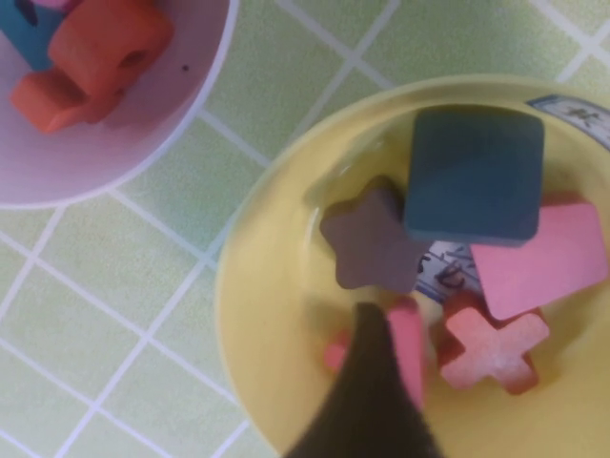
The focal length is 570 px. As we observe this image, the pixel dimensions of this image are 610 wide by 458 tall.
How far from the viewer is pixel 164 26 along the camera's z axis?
0.493ft

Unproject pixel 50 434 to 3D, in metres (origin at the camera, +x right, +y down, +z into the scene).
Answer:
(-0.098, 0.079, 0.232)

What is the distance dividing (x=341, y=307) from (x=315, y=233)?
1.04 inches

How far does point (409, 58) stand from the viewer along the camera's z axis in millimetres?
162

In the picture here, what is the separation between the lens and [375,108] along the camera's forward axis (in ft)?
0.418

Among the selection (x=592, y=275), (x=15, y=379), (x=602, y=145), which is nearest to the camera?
(x=602, y=145)

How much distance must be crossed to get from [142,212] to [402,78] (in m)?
0.094

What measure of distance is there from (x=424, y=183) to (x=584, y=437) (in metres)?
0.083

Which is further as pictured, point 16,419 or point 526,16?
point 16,419

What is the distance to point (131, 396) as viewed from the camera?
0.717 ft

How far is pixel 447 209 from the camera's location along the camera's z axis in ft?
0.490

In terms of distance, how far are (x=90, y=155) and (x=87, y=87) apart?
0.023 meters

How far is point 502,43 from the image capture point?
6.17 inches

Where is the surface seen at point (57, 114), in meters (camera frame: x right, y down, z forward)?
(-0.059, -0.030, 0.143)

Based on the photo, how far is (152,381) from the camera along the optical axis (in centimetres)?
21.5

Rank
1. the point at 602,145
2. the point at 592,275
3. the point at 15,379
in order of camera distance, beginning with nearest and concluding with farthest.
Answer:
1. the point at 602,145
2. the point at 592,275
3. the point at 15,379

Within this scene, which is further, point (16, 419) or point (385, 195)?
point (16, 419)

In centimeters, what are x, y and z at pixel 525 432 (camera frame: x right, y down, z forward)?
(6.6, 5.8, 16.9)

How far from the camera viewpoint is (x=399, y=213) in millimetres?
164

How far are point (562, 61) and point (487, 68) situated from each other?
1.9 centimetres

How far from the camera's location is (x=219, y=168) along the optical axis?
7.18 inches
